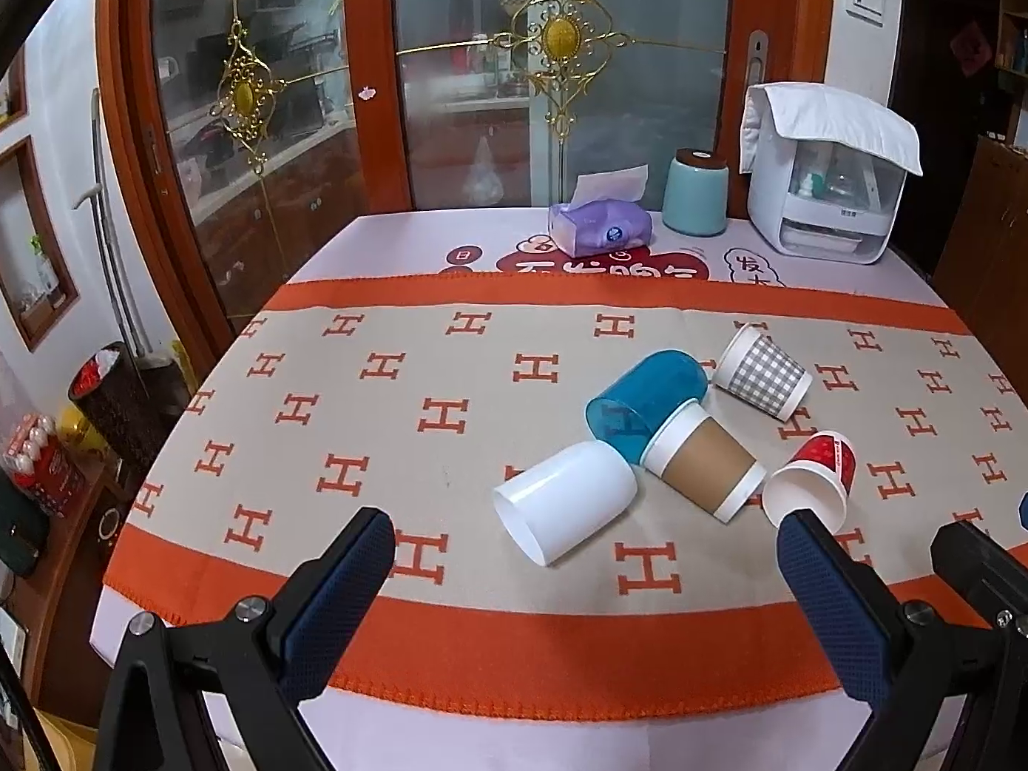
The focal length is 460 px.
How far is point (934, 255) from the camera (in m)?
1.907
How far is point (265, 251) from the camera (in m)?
0.963
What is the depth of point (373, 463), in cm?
37.9
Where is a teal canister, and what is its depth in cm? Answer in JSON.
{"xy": [696, 190], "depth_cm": 68.1}
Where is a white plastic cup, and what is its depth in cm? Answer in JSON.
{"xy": [563, 501], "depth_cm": 30.0}
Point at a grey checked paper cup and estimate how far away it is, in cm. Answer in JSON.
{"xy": [765, 374], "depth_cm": 40.2}
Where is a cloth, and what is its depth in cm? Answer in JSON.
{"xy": [832, 124], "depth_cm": 52.7}
